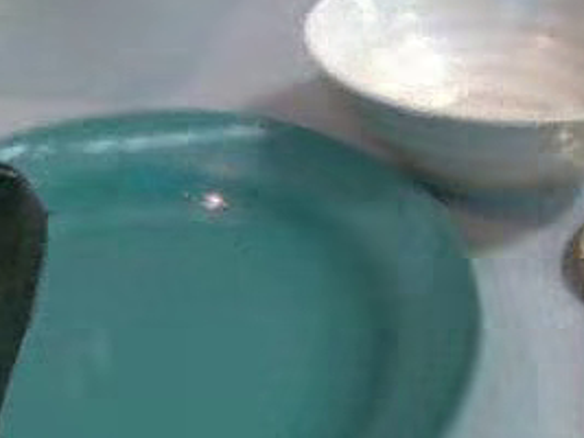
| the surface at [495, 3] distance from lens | 15.4 in |
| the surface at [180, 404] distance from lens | 10.4 in |
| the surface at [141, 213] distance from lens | 13.2 in |
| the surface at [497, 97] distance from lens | 15.1 in |
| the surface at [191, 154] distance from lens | 13.5 in |
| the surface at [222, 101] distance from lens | 16.7 in |
